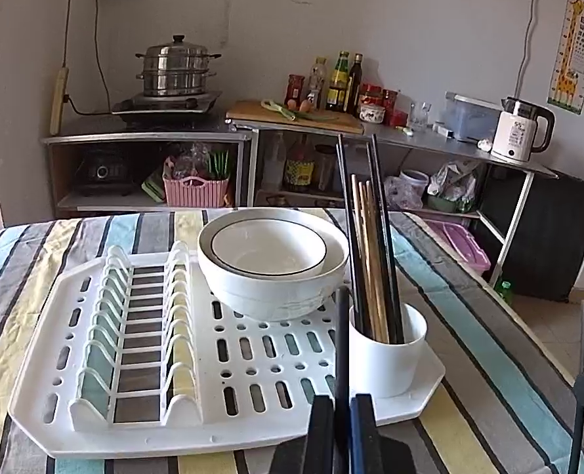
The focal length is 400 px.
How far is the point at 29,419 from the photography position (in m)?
0.252

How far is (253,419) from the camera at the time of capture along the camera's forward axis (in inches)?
11.48

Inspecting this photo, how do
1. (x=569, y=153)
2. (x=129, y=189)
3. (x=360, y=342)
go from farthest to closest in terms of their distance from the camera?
(x=569, y=153), (x=129, y=189), (x=360, y=342)

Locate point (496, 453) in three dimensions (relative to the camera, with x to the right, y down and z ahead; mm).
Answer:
(174, 182, 277)

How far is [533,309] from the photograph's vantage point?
1734 millimetres

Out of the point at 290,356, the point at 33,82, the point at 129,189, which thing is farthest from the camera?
the point at 129,189

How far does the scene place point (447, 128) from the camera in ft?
5.096

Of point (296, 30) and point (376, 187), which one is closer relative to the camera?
point (376, 187)

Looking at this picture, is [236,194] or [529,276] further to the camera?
[529,276]

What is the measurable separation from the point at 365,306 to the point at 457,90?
1577 millimetres

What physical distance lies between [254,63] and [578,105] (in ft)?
5.107

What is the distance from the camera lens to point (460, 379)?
358 mm

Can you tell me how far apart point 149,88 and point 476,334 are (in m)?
1.302

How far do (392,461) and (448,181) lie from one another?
1693 mm

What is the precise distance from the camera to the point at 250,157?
1.284 m

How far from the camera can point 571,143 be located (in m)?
1.680

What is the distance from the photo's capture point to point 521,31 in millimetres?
1447

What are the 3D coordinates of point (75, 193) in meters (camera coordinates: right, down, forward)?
(-0.826, -0.194, 1.385)

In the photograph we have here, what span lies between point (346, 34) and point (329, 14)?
112mm

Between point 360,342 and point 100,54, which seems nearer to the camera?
point 360,342

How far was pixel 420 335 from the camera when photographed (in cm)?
32.3

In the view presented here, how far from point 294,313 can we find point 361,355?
3.60 inches

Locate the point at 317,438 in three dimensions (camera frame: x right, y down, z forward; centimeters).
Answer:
(0.6, 4.9, 8.9)
